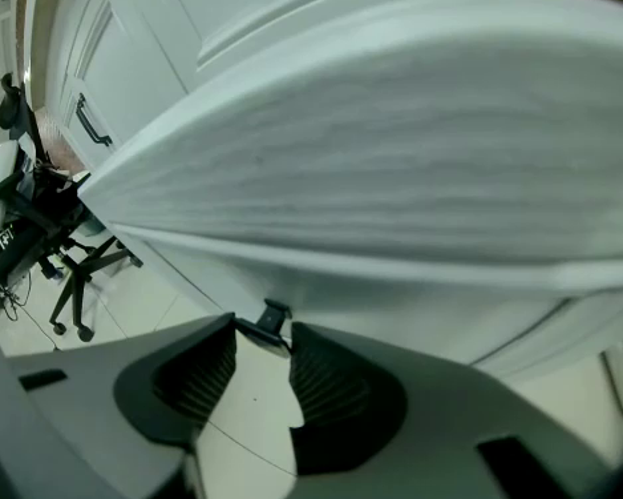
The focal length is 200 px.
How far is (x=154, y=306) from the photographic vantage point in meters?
0.56

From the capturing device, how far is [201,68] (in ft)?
0.41

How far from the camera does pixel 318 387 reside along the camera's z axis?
0.08 metres

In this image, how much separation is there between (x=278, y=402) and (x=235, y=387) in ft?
0.32

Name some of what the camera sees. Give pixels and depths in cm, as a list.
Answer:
- small black knob (272, 317): 10.6 cm

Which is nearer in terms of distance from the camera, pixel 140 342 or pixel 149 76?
pixel 140 342

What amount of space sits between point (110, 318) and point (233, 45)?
0.99 m

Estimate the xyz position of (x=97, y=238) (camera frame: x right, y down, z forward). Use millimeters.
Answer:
(-1828, -14, 1143)

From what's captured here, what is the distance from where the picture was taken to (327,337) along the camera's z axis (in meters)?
0.08

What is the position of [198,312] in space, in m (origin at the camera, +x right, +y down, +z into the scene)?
(-0.317, 0.193, 0.521)

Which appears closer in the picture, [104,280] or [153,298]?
[153,298]

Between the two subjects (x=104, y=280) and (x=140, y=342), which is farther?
(x=104, y=280)

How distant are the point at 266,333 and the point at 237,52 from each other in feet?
0.69

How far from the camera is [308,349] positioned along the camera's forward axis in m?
0.09

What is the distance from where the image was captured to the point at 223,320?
0.09m

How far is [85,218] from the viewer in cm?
59.2

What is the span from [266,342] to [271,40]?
20.7 cm

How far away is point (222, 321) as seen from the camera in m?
0.09
